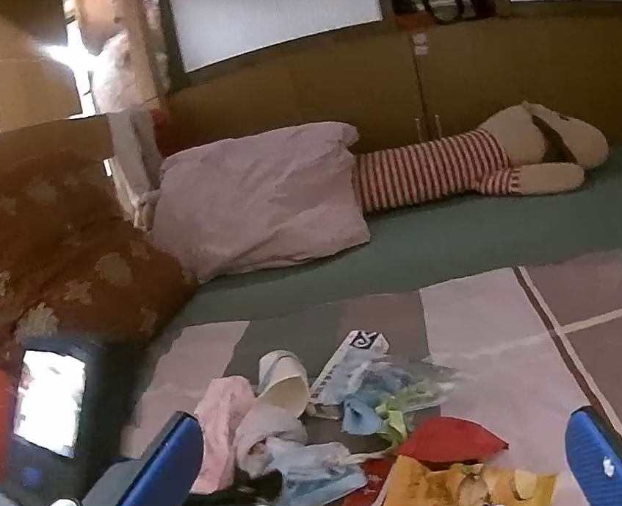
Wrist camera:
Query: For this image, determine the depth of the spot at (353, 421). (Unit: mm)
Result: Estimated at 389 mm.
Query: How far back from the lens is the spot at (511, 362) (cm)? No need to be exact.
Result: That's 44 cm.
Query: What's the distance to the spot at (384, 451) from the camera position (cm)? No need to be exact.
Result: 34 cm from the camera.
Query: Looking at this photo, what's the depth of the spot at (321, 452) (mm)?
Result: It's 324 mm away.
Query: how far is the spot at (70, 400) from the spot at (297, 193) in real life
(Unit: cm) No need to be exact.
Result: They're about 86 cm apart.
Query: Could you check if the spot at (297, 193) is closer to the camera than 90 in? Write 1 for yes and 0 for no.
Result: 1
